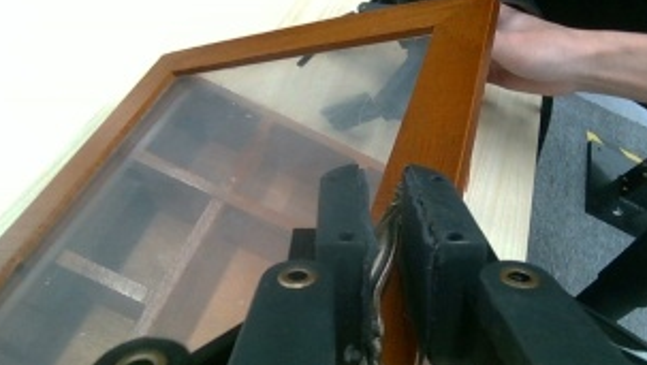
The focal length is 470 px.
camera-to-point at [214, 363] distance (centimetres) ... 7
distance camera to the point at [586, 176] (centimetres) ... 153
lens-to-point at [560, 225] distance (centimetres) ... 139
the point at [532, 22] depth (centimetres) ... 34
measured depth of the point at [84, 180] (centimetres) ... 26
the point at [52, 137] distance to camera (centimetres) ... 30
